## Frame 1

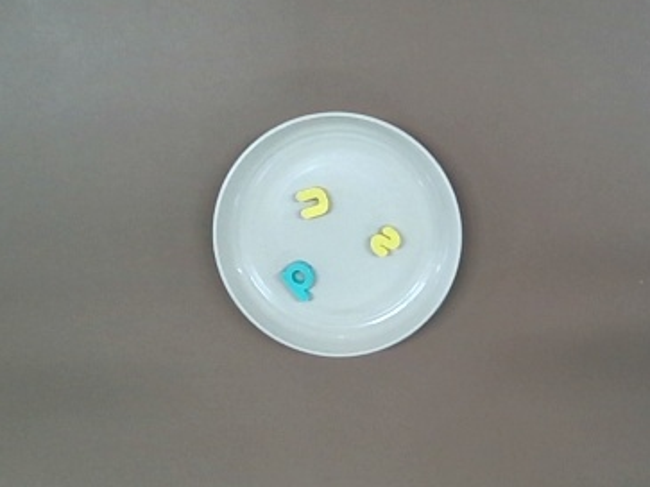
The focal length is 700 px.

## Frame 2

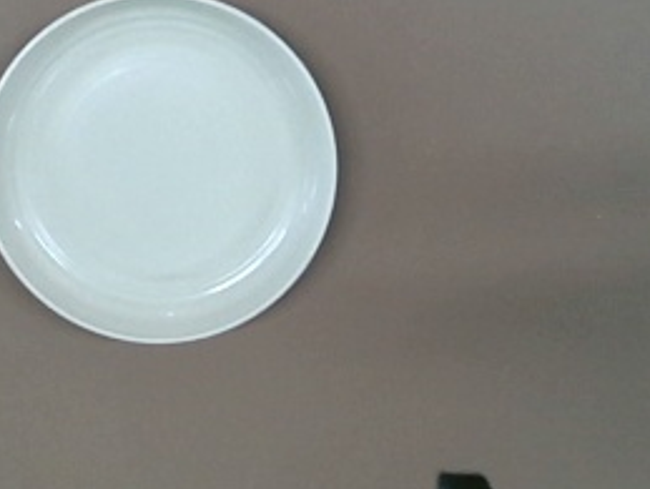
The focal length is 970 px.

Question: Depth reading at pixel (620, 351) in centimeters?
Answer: 60.5 cm

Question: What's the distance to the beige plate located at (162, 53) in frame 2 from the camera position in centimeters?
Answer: 53.0 cm

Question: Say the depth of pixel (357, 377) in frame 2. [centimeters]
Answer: 59.5 cm

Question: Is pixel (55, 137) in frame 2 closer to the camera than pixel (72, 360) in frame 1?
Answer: yep

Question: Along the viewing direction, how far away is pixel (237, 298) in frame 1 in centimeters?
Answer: 57.6 cm

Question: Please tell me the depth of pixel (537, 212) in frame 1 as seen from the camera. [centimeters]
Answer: 55.7 cm

